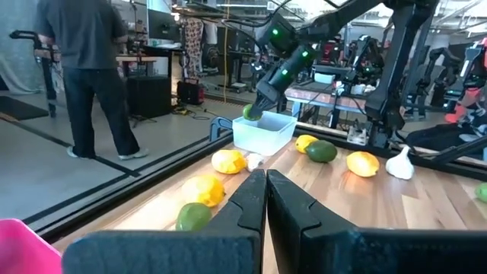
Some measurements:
Prompt: Which way, and how far, should the hand shift sideways to be centered on the pink basket at <29, 257>?
Response: 0.223 metres left

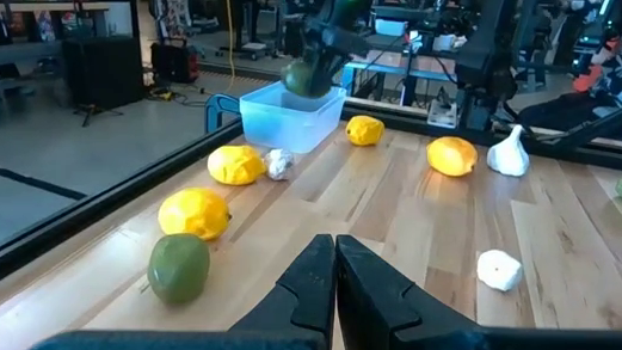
Prompt: Which way, and how far, should the hand shift sideways to be centered on the green lime at <178, 263>?
Response: 0.103 metres left

